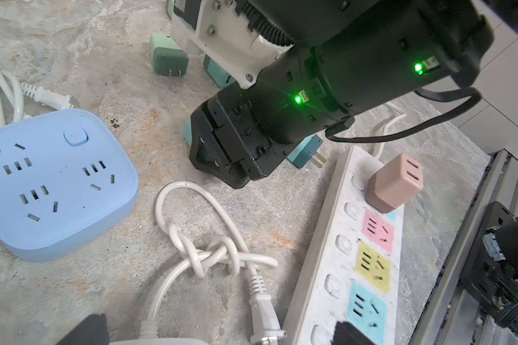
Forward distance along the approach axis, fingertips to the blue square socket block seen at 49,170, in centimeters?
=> 11.3 cm
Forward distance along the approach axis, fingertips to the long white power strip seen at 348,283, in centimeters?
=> 9.9 cm
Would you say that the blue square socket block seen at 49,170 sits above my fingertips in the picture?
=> yes
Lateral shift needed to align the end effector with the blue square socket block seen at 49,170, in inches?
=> left 4.8 in
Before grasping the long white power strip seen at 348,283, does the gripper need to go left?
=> no
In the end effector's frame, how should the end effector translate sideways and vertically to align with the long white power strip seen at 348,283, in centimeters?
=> right 11.0 cm and down 8.8 cm
